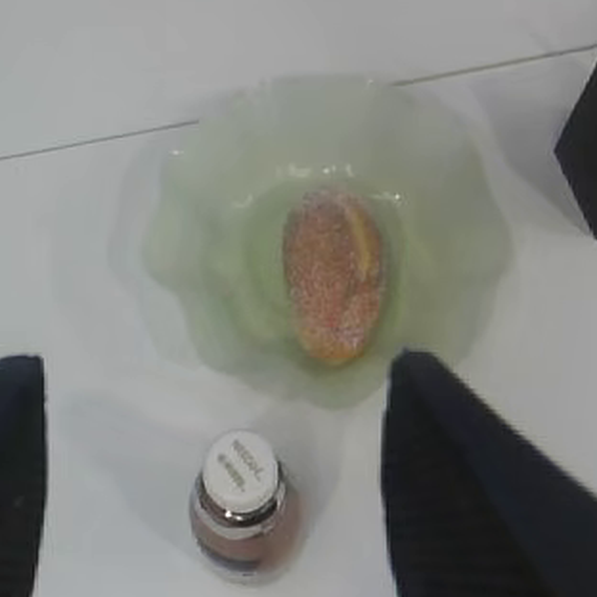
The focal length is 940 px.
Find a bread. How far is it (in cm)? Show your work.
Position in the image: (333, 242)
Opposite edges: (327, 188), (343, 363)
Apparent size = sqrt((343 - 327)^2 + (363 - 188)^2) = 176 px
Physical size ≈ 10.6 cm
Depth = focal length * physical size / apparent size = 940 * 10.6 / 176 = 56.6 cm
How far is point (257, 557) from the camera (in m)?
0.447
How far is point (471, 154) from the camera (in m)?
0.587
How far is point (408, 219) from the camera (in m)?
0.619
